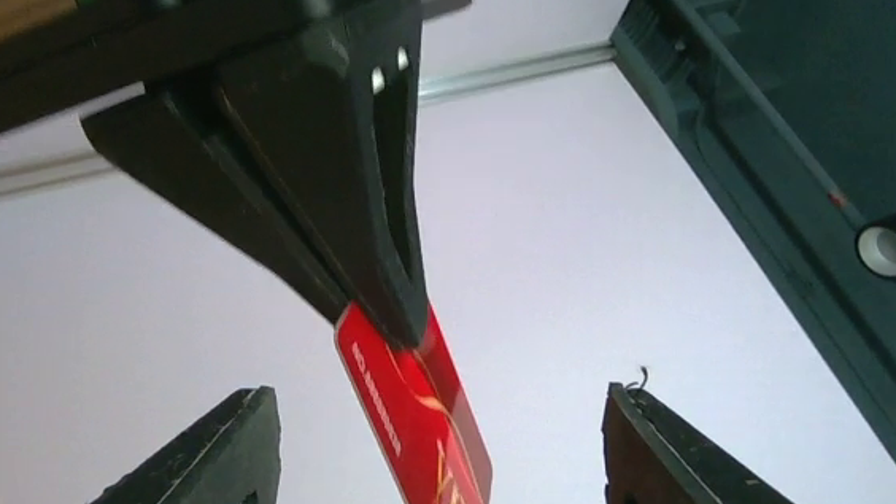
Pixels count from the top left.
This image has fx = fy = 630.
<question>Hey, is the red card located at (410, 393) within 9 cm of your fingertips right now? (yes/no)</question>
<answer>Yes.</answer>
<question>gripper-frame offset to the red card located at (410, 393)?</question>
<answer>Left: 0.7 cm, down: 2.9 cm, forward: 3.6 cm.</answer>
